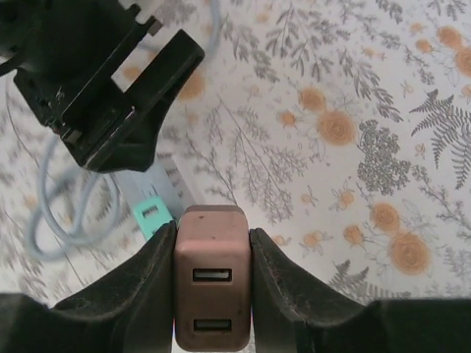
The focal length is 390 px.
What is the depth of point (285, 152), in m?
0.406
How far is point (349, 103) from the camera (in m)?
0.429
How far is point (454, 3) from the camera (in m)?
0.484
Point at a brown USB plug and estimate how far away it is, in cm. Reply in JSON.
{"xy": [211, 253], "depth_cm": 12.1}
